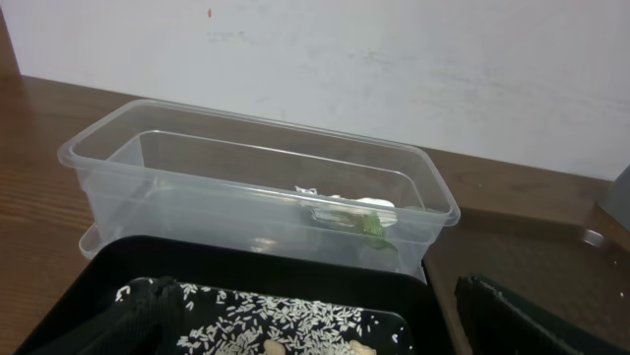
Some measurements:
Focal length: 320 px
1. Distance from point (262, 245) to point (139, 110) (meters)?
0.187
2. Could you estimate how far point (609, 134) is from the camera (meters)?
0.597
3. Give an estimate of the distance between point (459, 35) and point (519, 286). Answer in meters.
0.390
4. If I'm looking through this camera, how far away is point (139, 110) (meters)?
0.318
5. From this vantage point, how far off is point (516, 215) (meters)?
0.468
